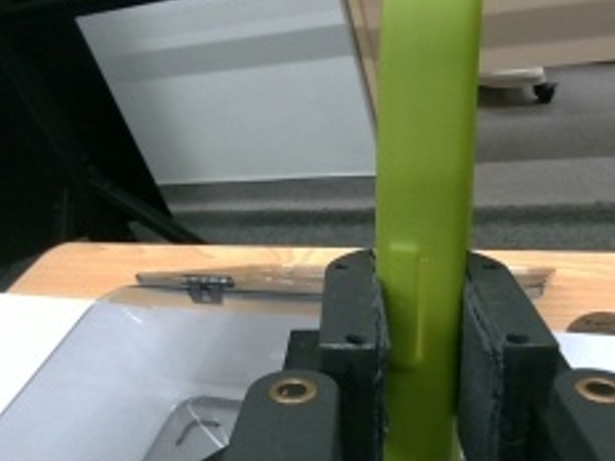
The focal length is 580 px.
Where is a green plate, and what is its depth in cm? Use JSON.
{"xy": [432, 145], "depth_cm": 8.3}
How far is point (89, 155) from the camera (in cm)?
151.0
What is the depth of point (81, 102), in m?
1.422
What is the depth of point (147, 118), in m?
1.679
